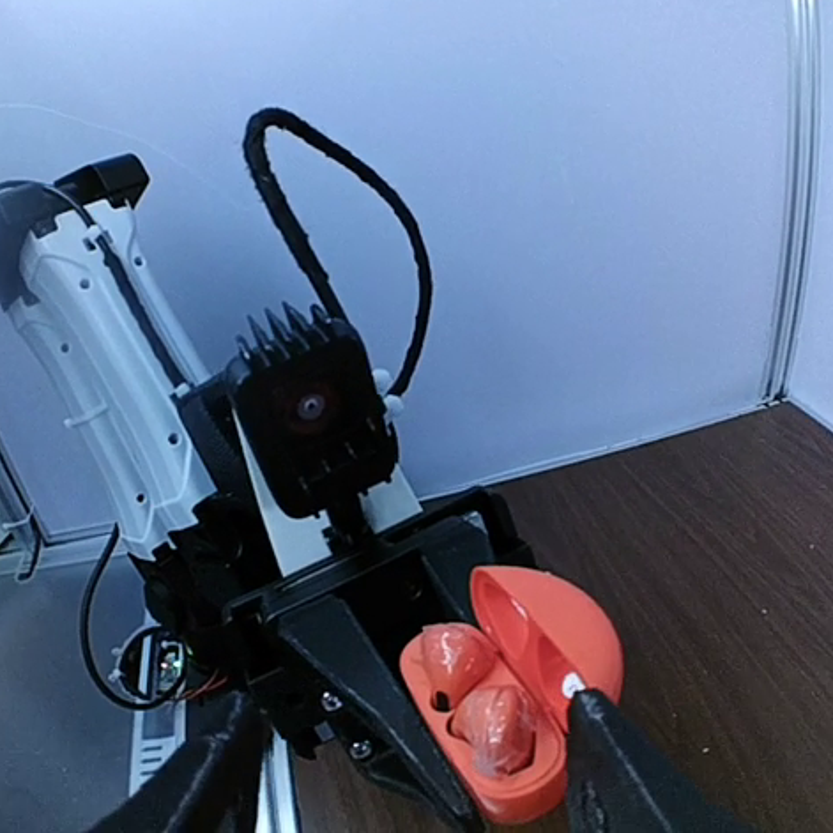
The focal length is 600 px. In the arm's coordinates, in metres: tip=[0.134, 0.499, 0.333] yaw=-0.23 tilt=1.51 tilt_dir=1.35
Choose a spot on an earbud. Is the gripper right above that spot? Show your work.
Earbud: at (458, 657)
Spot straight below the gripper: (430, 810)
Offset right in the image ≈ 0.009 m
Offset up in the image ≈ 0.022 m
Image right, in the arm's axes = (cos(yaw), sin(yaw)) = (cos(-0.23), sin(-0.23)) = (0.974, -0.228)
Image up, in the arm's axes = (-sin(yaw), cos(yaw)) = (0.228, 0.974)
Move = offset right × image right + offset up × image up = 0.009 × (0.974, -0.228) + 0.022 × (0.228, 0.974) = (0.014, 0.019) m
New position = tip + move = (0.134, 0.499) + (0.014, 0.019) = (0.148, 0.518) m
Distance to move = √(0.014² + 0.019²) = 0.024 m
Lined up (within 0.02 m)? 0.024 ≥ 0.02, so no
